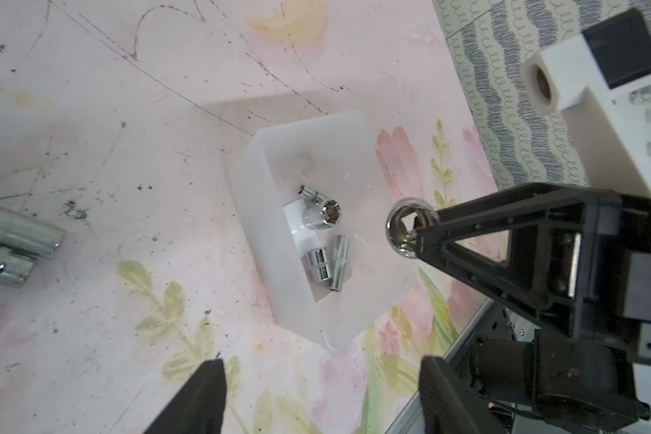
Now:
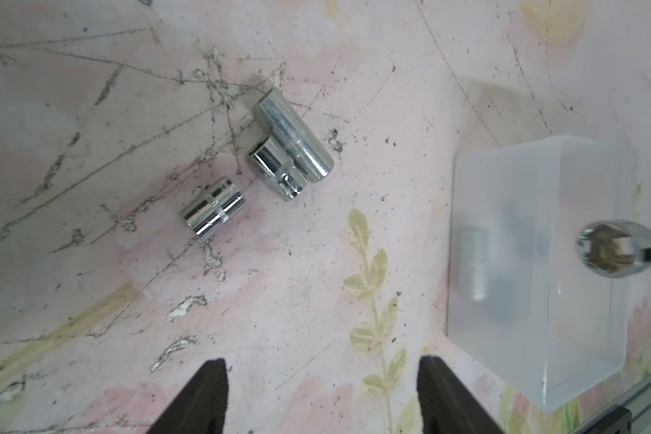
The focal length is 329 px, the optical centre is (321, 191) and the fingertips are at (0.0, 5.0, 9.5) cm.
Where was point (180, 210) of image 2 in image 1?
out of view
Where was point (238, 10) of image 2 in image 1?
out of view
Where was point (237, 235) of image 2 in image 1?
out of view
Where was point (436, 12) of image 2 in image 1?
[155, 62]
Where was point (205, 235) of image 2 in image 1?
out of view
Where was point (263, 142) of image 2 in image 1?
out of view
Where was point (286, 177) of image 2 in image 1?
[3, 267]
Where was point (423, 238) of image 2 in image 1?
[218, 253]
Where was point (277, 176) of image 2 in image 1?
out of view
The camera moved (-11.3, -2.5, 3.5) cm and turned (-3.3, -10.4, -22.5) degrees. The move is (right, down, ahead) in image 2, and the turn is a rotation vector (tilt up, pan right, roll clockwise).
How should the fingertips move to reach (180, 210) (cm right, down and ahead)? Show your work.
In image 1: out of view, so can't triangulate
Depth: about 15.1 cm
Right of the camera = (x - centre x) * depth / focal length = (180 - 321) * 15.1 / 329 = -6.5 cm
Down from the camera = (y - centre y) * depth / focal length = (210 - 191) * 15.1 / 329 = 0.9 cm
From the fingertips = (right, down, depth) - fingertips = (-6.5, 0.9, 15.1) - (0.0, 5.0, 9.5) = (-6.5, -4.1, 5.6) cm
Is that point where the fingertips would close? no
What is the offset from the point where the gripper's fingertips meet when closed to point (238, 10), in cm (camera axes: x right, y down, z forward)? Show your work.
In image 1: out of view, so can't triangulate
Depth: about 16.0 cm
Right of the camera: about -4.0 cm
Down from the camera: about -8.3 cm
From the fingertips = (right, down, depth) - fingertips = (-4.0, -8.3, 16.0) - (0.0, 5.0, 9.5) = (-4.0, -13.3, 6.5) cm
Is that point where the fingertips would close? no
